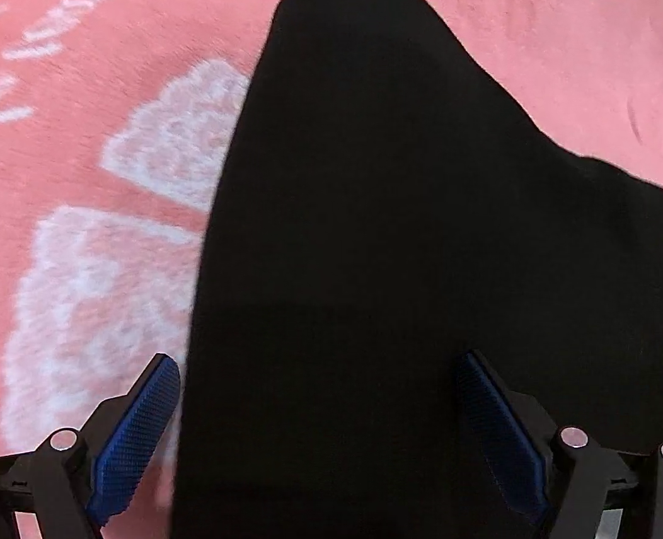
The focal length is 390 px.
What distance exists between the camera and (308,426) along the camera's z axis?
105mm

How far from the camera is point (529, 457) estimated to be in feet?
0.232

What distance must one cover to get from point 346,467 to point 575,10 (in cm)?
52.9

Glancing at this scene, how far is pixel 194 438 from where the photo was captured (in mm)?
102

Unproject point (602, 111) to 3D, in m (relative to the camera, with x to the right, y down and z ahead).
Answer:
(0.296, -0.166, 0.322)

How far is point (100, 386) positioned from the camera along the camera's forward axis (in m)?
0.101

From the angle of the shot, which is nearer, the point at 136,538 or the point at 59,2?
the point at 136,538

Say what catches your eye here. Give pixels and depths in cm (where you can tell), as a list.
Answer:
- pink blanket (34, 52): 12.7 cm
- black pants (399, 272)

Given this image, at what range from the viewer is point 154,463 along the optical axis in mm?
103

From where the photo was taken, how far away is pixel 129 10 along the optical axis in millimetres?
163

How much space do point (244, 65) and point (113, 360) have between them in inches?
6.14

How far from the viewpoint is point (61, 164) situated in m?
0.119

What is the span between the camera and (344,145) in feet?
0.449

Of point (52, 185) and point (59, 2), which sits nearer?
point (52, 185)

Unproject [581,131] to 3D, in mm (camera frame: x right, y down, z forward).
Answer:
(229, -122, 285)

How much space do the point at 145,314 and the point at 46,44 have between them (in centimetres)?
15.2

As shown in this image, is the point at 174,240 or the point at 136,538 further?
the point at 174,240

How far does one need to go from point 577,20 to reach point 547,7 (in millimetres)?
56
